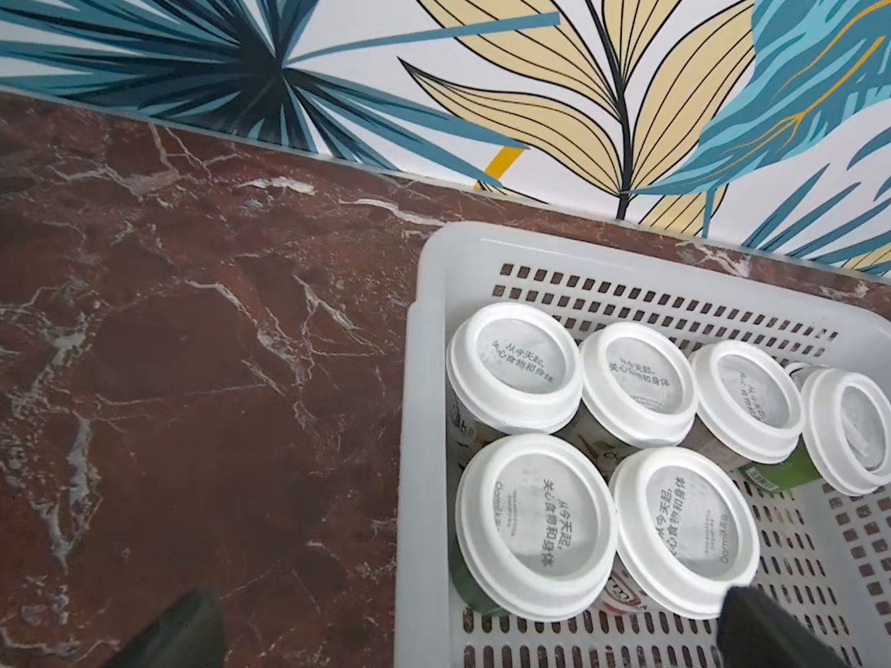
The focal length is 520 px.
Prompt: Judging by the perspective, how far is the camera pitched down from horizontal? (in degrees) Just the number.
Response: 50

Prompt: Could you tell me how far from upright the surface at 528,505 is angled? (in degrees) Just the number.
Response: 77

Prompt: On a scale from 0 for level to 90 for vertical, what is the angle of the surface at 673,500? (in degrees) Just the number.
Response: 16

